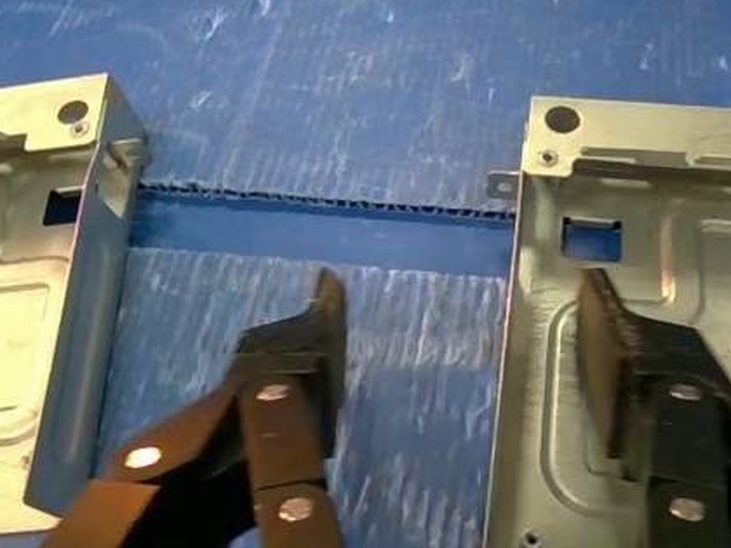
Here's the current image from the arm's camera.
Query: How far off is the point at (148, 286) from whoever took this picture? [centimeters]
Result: 19.6
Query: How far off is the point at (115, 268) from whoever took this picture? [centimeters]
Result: 19.4
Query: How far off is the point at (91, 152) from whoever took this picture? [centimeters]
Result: 19.6
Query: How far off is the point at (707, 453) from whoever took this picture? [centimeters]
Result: 9.9
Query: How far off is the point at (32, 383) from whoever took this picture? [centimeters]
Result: 18.1
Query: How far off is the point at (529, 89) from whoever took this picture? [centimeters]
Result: 21.9
